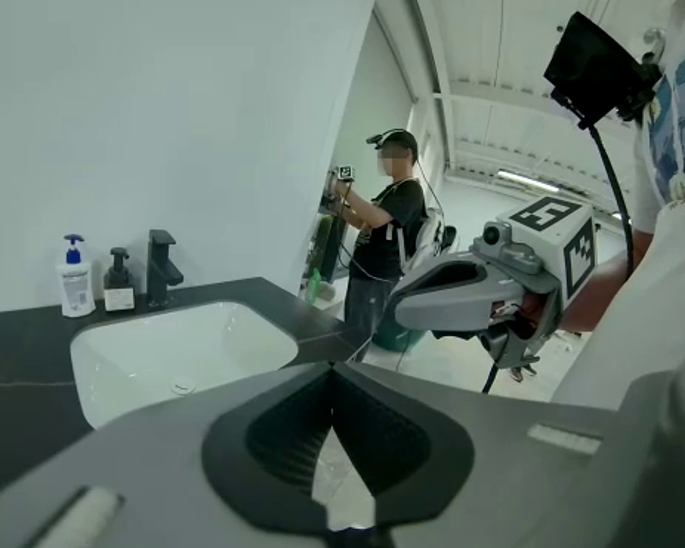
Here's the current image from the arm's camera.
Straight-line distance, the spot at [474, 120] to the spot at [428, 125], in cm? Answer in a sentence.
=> The straight-line distance between the spot at [474, 120] and the spot at [428, 125] is 79.4 centimetres.
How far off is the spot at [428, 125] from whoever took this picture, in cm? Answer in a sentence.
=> From where the picture was taken, the spot at [428, 125] is about 228.3 centimetres away.
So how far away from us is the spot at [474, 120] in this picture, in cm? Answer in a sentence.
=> Measured from the camera, the spot at [474, 120] is 238.1 centimetres away.
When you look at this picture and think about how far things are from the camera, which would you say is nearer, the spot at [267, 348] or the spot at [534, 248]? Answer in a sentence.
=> Looking at the spot at [267, 348] and the spot at [534, 248], what sits nearer the lens is the spot at [534, 248].
